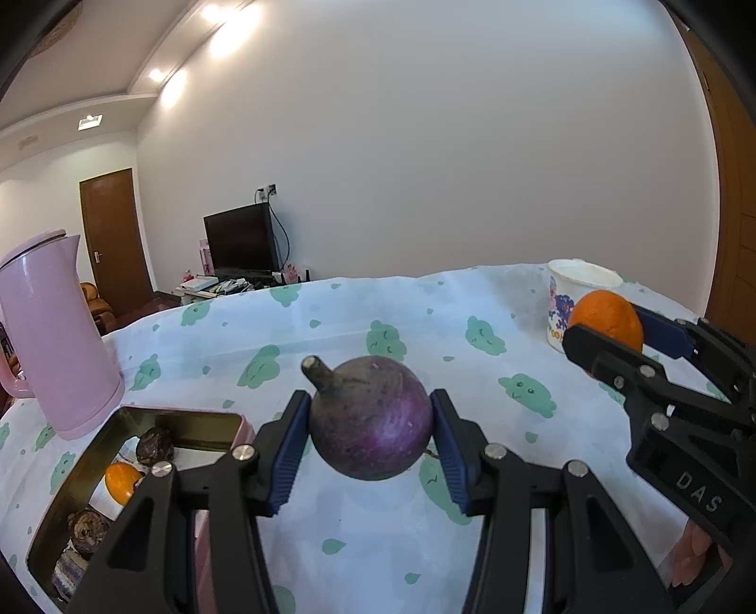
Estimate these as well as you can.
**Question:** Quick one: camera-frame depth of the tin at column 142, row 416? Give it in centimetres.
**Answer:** About 18.5 centimetres.

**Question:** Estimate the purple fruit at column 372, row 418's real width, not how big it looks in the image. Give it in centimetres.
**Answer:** About 4.5 centimetres.

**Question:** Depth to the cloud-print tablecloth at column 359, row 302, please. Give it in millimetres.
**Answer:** About 357 millimetres.

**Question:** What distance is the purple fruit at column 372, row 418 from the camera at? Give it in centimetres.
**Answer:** About 9.0 centimetres.

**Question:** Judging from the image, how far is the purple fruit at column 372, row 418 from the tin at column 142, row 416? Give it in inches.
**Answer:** About 9.0 inches.

